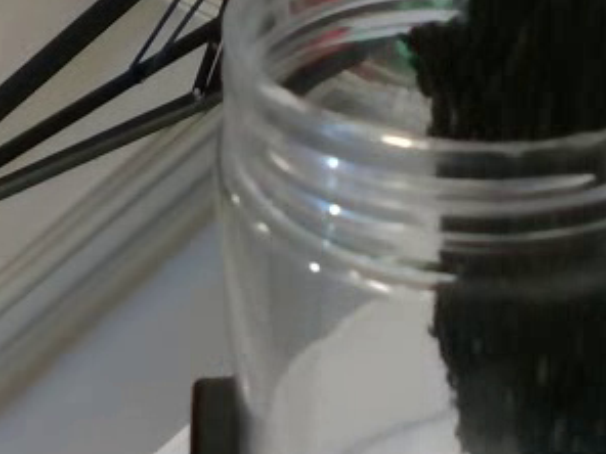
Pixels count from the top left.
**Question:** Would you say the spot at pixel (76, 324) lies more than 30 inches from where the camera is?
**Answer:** yep

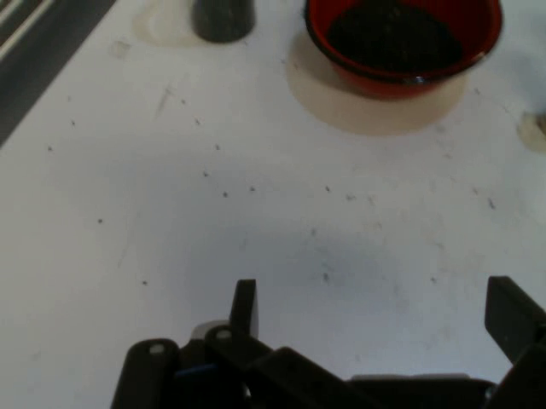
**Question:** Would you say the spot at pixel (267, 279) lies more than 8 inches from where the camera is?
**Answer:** yep

